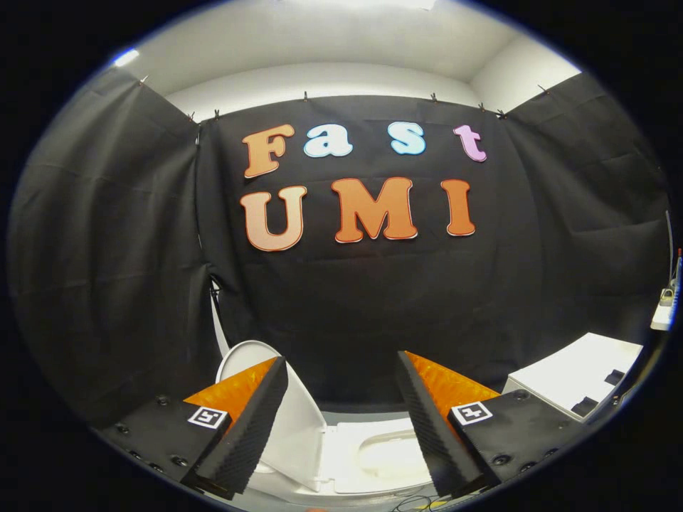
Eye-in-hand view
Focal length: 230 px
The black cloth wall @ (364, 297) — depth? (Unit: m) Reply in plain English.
The black cloth wall @ (364, 297) lies at roughly 0.985 m from the camera.
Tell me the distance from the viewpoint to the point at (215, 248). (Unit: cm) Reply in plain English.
From the viewpoint of this photo, the point at (215, 248) is 104.5 cm away.
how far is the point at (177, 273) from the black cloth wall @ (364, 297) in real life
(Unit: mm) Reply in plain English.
A straight line from the black cloth wall @ (364, 297) to the point at (177, 273) would be 849 mm long.
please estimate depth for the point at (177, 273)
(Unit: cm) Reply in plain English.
The camera sees the point at (177, 273) at a depth of 84.9 cm.
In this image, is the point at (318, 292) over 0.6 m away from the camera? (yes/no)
Yes
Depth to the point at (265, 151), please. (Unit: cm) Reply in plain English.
Relative to the camera, the point at (265, 151) sits at a depth of 103.2 cm.
